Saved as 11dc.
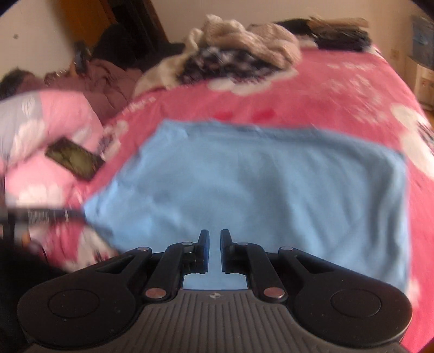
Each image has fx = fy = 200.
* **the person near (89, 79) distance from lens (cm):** 63.8
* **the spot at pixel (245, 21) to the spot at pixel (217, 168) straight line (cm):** 169.8
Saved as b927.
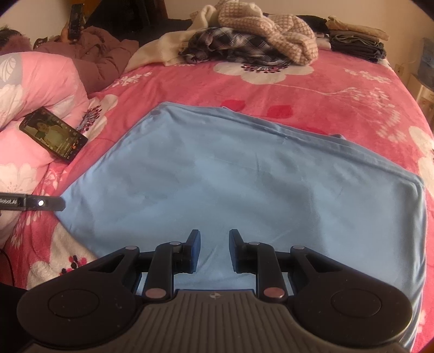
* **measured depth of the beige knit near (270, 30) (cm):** 36.7
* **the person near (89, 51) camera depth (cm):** 49.8
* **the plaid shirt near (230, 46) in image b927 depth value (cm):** 41.3
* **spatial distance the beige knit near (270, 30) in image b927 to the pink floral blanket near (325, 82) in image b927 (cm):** 18.2
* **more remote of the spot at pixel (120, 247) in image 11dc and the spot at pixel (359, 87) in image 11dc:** spot at pixel (359, 87) in image 11dc
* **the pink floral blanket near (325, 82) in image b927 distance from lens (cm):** 36.0
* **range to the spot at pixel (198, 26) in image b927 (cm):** 44.7
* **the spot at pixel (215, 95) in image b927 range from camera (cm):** 36.3
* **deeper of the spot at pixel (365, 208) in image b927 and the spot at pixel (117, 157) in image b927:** spot at pixel (117, 157) in image b927
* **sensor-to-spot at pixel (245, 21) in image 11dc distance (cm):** 126.8
